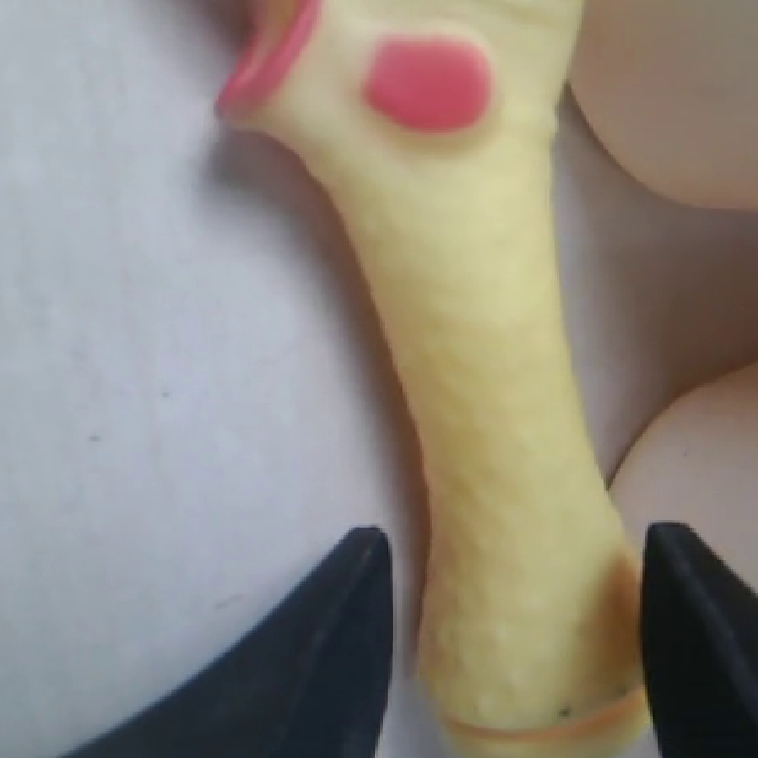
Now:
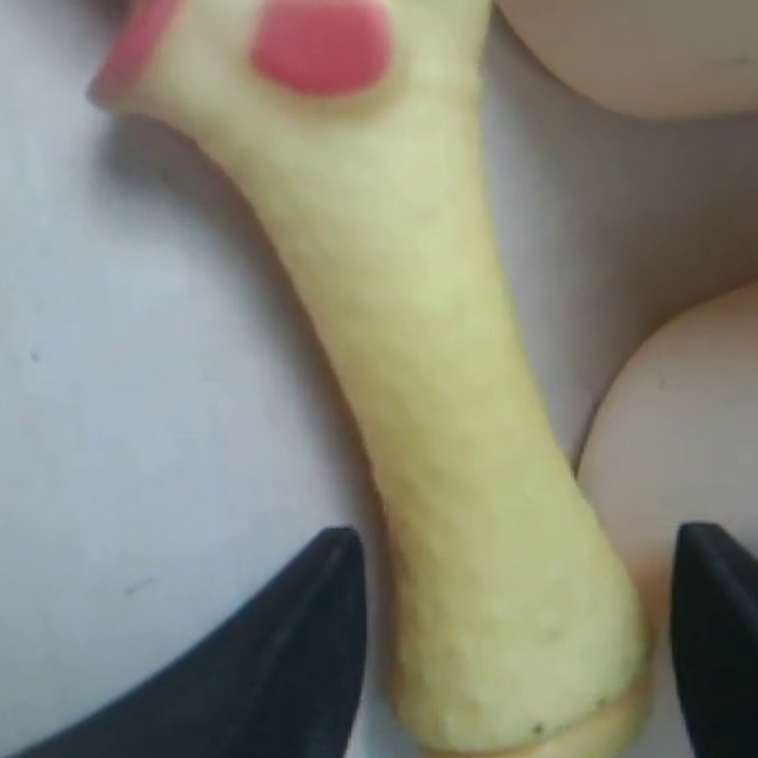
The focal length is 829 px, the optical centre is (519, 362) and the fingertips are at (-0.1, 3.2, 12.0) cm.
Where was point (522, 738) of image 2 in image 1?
[550, 720]
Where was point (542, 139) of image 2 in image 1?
[596, 212]
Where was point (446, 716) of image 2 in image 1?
[481, 697]
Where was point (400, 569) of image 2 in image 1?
[445, 560]
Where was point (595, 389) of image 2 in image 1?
[619, 445]
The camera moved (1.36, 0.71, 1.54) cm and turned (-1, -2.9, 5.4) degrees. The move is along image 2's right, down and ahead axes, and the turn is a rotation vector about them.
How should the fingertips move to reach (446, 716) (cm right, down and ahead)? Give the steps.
In image 1: (481, 697)
Lens distortion: small
With the camera's turn undone = (481, 697) rotated by (1, 2.9, -5.4) degrees = (554, 680)
Shift in x = 554 − 446 = 108 px
Pixels from centre = 554 − 519 = 35 px
Depth = (focal length × move right − pixels from centre × move ahead) ÷ shift = (829 × 1.36 − 35 × 1.54) ÷ 108 = (1127.44 − 53.9) ÷ 108 = 1073.54 ÷ 108 = 9.9 cm
Right of the camera = (x − centre x) × depth ÷ focal length = (446 − 519) × 9.9 ÷ 829 = -0.9 cm
Down from the camera = (y − centre y) × depth ÷ focal length = (716 − 362) × 9.9 ÷ 829 = 4.2 cm
Offset = (right, down, depth) − fingertips = (-0.9, 4.2, 9.9) − (-0.1, 3.2, 12.0) = (-0.8, 1.0, -2.1) cm
Would closing now pinch that exact spot? yes
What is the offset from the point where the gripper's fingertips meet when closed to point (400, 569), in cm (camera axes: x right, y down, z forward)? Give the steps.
In image 1: (445, 560)
Lens distortion: small
With the camera's turn undone = (445, 560) rotated by (1, 2.9, -5.4) degrees = (505, 548)
Shift in x = 505 − 400 = 105 px
Pixels from centre = 505 − 519 = -14 px
Depth = (focal length × move right − pixels from centre × move ahead) ÷ shift = (829 × 1.36 − (-14) × 1.54) ÷ 105 = (1127.44 − (-21.56)) ÷ 105 = 1149 ÷ 105 = 10.9 cm
Right of the camera = (x − centre x) × depth ÷ focal length = (400 − 519) × 10.9 ÷ 829 = -1.6 cm
Down from the camera = (y − centre y) × depth ÷ focal length = (569 − 362) × 10.9 ÷ 829 = 2.7 cm
Offset = (right, down, depth) − fingertips = (-1.6, 2.7, 10.9) − (-0.1, 3.2, 12.0) = (-1.5, -0.5, -1.1) cm
Would closing now pinch that exact spot? yes
